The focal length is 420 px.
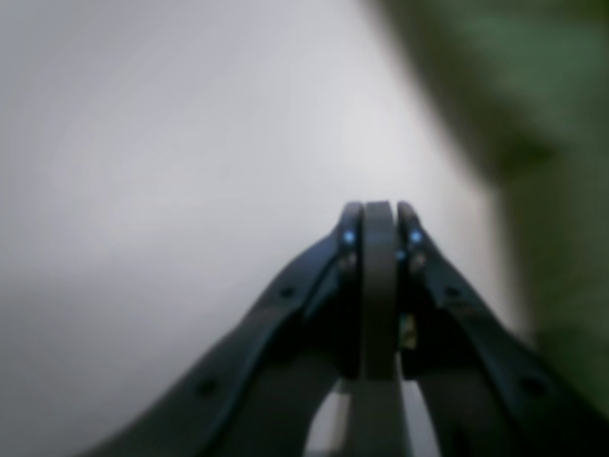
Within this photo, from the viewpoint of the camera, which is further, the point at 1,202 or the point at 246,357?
the point at 1,202

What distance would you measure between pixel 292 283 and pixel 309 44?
0.084 m

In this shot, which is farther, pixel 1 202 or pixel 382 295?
pixel 1 202

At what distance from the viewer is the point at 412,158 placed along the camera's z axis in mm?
130

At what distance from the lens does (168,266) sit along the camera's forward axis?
5.05 inches

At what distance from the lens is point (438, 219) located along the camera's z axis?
12.9 centimetres

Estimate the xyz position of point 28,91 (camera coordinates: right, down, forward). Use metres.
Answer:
(-0.077, -0.039, 0.135)

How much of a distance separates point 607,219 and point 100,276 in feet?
0.511

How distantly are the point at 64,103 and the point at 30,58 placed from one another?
0.053 ft

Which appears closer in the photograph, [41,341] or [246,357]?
[246,357]

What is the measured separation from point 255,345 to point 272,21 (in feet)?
0.348

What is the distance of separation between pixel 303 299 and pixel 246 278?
0.168 ft

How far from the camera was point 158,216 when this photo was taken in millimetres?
130

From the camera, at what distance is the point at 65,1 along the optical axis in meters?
0.139

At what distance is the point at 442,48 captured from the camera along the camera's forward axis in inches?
5.19

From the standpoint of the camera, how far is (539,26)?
134 mm

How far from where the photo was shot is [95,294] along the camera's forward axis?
0.128 m

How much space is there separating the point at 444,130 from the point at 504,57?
0.032m

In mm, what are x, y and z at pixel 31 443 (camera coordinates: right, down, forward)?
(-74, 60, 125)

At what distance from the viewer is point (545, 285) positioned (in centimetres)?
12.3

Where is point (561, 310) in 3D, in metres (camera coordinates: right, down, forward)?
(0.082, 0.026, 0.121)
